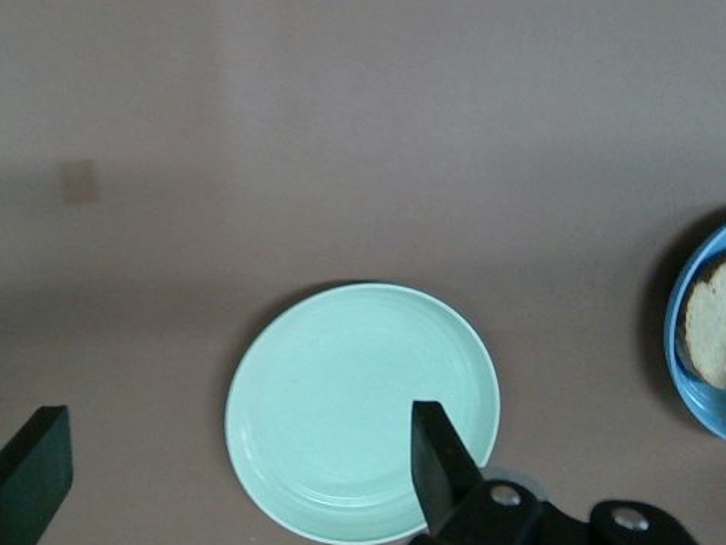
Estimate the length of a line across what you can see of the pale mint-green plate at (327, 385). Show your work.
Physical size ≈ 19.8 cm
Edge pixels: (263, 510), (455, 314)
Apparent size = sqrt((455 - 263)^2 + (510 - 314)^2) = 274 px
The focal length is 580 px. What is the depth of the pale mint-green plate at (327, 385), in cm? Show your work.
Distance from the camera = focal length * physical size / apparent size = 580 * 19.8 / 274 = 41.9 cm
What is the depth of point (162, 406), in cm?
42.1
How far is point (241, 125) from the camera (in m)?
0.401
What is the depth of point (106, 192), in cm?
39.8
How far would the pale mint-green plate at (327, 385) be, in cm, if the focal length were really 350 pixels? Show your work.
Distance from the camera = focal length * physical size / apparent size = 350 * 19.8 / 274 = 25.3 cm
